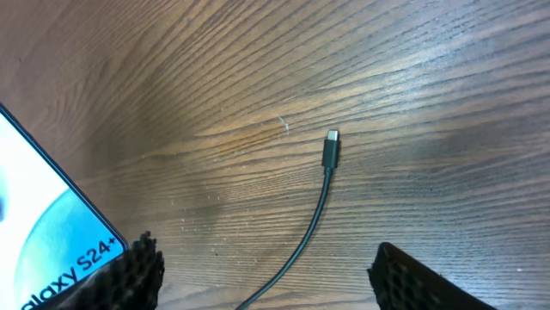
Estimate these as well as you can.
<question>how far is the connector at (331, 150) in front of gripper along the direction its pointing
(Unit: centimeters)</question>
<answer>11.2cm</answer>
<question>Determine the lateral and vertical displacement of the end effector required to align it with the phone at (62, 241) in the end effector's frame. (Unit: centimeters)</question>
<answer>Left: 13.2cm, down: 5.1cm</answer>
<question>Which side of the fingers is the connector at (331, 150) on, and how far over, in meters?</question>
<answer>Right: 0.041m</answer>
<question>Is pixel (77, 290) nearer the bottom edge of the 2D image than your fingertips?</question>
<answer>Yes</answer>
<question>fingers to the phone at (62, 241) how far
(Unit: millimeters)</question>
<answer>154mm</answer>
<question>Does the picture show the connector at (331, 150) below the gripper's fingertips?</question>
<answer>No</answer>
